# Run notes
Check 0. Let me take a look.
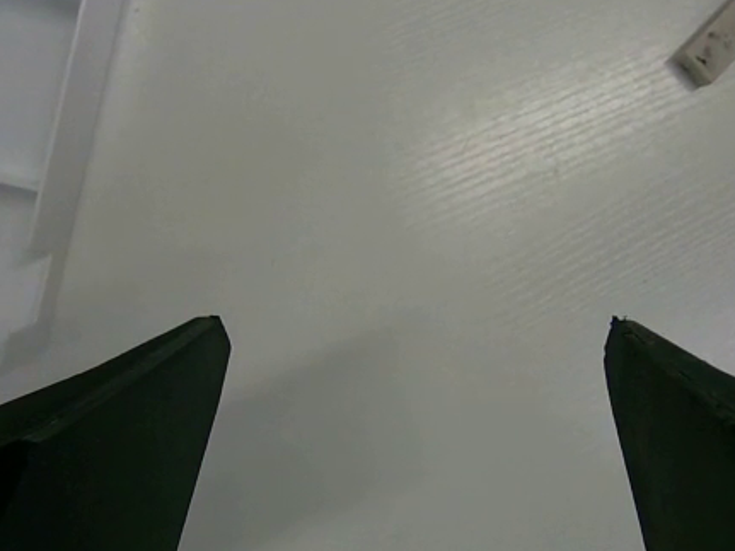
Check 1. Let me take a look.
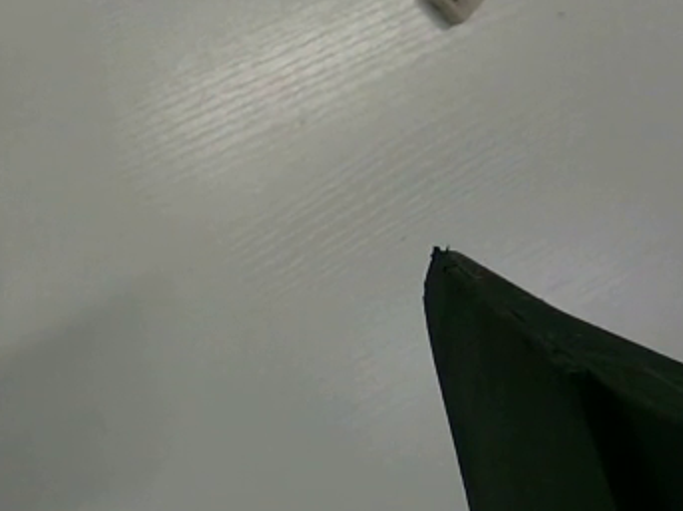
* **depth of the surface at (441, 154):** 361 millimetres.
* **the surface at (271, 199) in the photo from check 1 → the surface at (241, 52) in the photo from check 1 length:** 65 millimetres.
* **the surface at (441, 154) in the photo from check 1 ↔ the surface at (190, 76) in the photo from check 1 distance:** 119 millimetres.
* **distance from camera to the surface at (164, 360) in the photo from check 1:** 326 millimetres.
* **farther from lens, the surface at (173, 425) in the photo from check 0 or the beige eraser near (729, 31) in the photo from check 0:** The beige eraser near (729, 31) in the photo from check 0.
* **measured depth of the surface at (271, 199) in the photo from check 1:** 336 millimetres.
